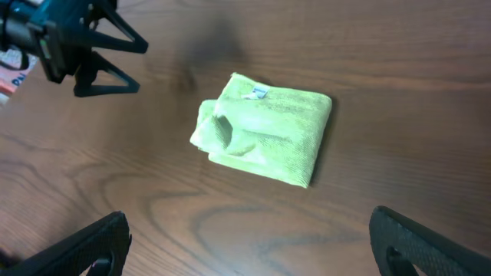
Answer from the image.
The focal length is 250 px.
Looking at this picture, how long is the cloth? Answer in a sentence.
It comes to about 16.3 cm.

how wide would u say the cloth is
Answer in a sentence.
I'd put it at 11.6 cm.

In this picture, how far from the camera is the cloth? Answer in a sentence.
The depth is 29.0 cm.

